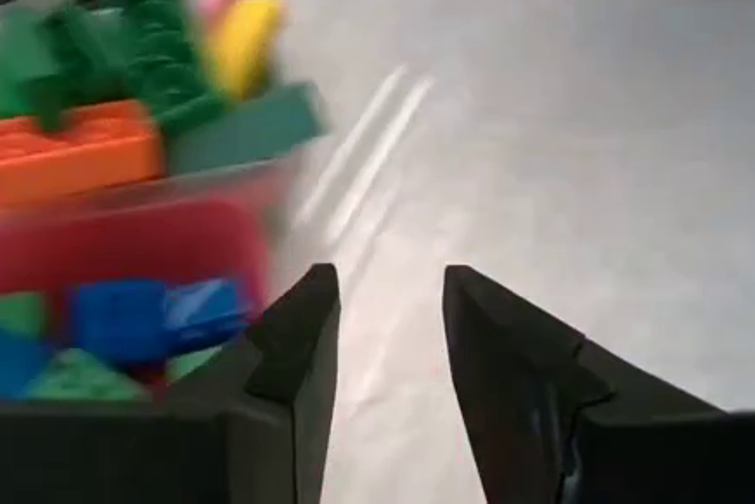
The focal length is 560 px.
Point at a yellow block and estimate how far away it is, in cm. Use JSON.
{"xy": [243, 37], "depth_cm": 27.5}
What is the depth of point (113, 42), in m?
0.24
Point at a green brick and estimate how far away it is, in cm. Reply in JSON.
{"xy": [12, 312], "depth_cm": 23.2}
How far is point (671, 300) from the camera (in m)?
0.30
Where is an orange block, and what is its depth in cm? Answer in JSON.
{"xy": [35, 167], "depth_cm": 21.2}
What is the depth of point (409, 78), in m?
0.39
